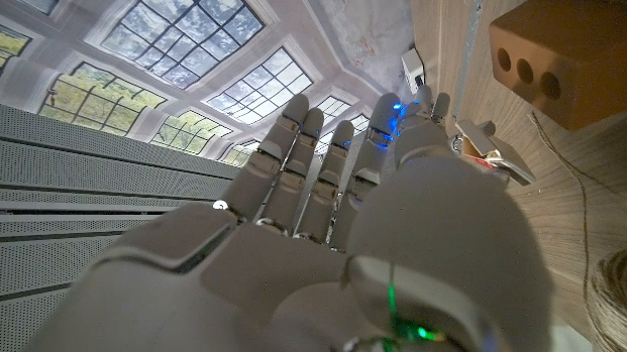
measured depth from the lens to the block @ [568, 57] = 140mm
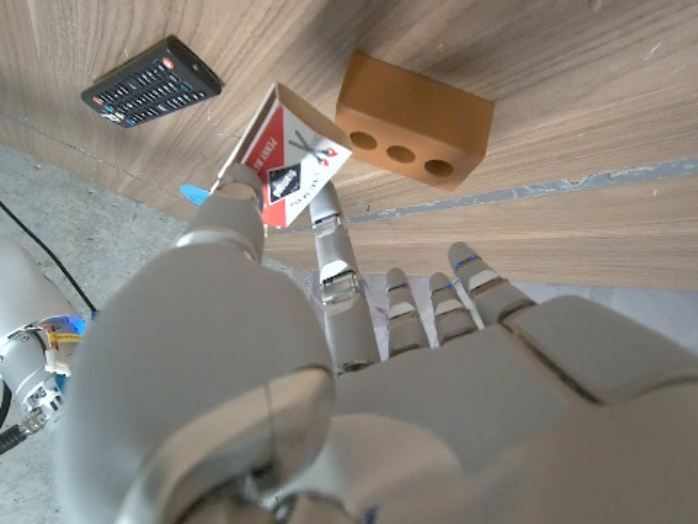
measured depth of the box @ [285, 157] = 127mm
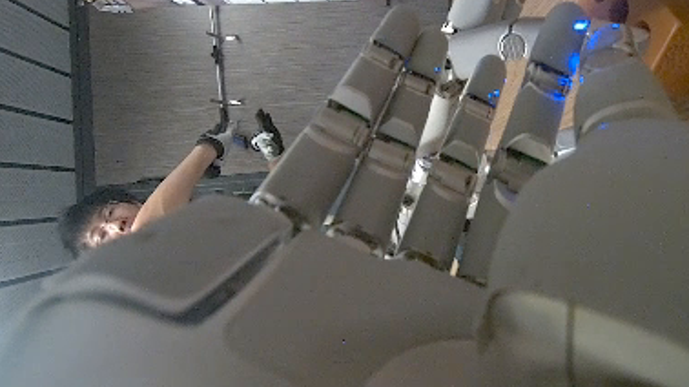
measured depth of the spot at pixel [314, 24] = 2198mm
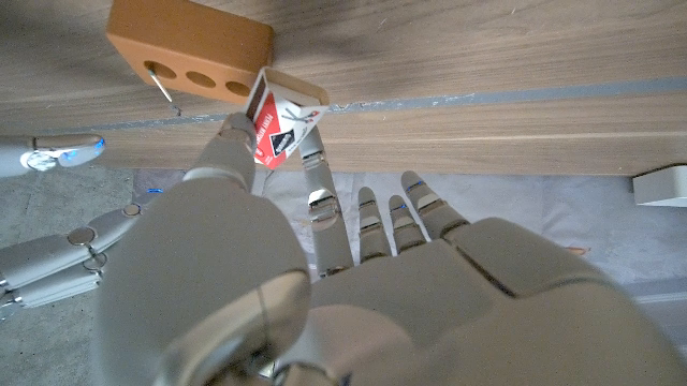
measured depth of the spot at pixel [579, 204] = 437mm
